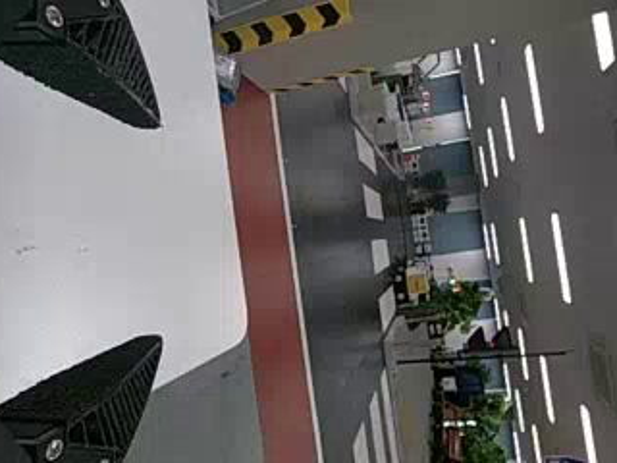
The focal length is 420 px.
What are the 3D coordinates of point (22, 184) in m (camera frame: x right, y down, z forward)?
(-0.204, -0.034, 0.305)

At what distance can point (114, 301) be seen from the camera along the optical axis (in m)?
0.374

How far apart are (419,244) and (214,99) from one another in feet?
37.043

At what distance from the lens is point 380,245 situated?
7791 millimetres

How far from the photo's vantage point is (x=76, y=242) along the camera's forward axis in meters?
0.342

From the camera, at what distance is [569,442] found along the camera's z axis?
662.1 cm

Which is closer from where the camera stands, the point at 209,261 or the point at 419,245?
the point at 209,261

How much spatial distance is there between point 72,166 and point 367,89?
22.578ft

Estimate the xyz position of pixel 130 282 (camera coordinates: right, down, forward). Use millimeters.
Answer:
(-165, 47, 394)

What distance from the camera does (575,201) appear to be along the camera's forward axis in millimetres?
4900

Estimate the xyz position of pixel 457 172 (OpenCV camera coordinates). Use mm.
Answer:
(3898, -1537, 10752)

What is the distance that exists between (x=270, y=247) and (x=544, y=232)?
5416 mm

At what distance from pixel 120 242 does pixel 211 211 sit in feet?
0.550

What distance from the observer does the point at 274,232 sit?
10.062 ft

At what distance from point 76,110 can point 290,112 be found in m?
3.571

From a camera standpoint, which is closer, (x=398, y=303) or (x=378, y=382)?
(x=378, y=382)

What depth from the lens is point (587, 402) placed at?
18.100ft

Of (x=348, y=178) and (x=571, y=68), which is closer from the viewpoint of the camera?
(x=571, y=68)

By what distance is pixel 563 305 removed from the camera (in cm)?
602.0

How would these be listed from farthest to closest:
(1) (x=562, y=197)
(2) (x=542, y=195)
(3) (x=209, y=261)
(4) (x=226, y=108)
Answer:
(2) (x=542, y=195) > (1) (x=562, y=197) > (4) (x=226, y=108) > (3) (x=209, y=261)

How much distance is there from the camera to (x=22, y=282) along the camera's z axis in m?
0.295

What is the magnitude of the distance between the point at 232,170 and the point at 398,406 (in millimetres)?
5554

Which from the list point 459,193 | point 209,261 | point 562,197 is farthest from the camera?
point 459,193
